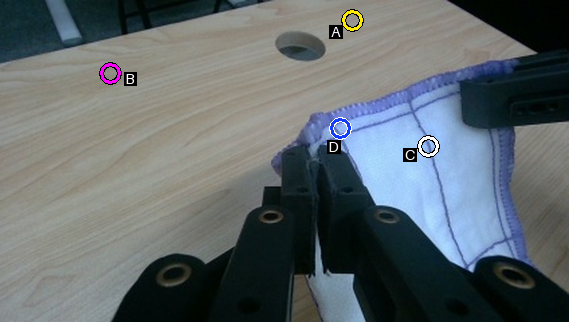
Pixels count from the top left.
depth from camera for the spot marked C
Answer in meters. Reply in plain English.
Along the camera's viewing axis, the spot marked C is 0.122m out.
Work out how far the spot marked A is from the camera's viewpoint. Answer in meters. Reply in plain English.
From where the picture was taken, the spot marked A is about 0.323m away.
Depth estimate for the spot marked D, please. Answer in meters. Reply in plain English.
From the viewpoint of this photo, the spot marked D is 0.106m away.
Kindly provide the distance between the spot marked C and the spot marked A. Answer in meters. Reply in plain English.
The vector from the spot marked C to the spot marked A has a length of 0.252m.
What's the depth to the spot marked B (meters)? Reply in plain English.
In camera coordinates, the spot marked B has a depth of 0.231m.
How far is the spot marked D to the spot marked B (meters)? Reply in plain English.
In the real scene, the spot marked D and the spot marked B are separated by 0.211m, point to point.
